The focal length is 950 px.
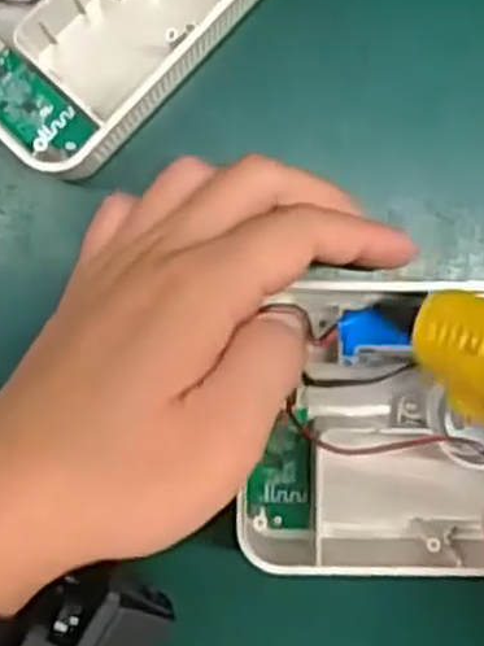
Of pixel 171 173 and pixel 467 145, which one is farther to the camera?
pixel 467 145

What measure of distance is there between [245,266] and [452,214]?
110 mm

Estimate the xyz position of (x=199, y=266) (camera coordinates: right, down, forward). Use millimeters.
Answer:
(-13, -17, 291)

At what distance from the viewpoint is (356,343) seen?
0.338m

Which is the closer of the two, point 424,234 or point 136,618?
point 136,618

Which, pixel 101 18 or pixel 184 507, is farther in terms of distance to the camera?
pixel 101 18

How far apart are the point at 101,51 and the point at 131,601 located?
19.7cm

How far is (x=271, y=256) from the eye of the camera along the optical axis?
30.4cm

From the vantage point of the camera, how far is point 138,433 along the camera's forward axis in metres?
0.277

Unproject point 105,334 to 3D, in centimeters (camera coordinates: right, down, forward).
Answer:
(-4.2, 0.3, 29.5)

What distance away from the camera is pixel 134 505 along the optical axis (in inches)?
10.94

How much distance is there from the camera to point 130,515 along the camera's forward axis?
0.915ft

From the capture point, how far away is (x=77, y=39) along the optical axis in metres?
0.353

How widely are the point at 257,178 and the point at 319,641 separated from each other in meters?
0.179

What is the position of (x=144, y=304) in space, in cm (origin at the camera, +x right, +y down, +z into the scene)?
(-3.0, -0.6, 29.1)

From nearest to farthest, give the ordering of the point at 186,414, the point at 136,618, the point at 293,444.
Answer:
the point at 186,414
the point at 136,618
the point at 293,444

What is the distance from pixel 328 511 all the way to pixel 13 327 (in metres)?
0.141

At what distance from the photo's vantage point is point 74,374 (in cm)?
29.5

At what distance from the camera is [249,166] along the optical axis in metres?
0.330

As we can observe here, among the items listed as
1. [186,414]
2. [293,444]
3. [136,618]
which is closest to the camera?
[186,414]

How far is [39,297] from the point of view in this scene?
367mm

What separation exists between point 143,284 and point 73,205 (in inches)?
3.25
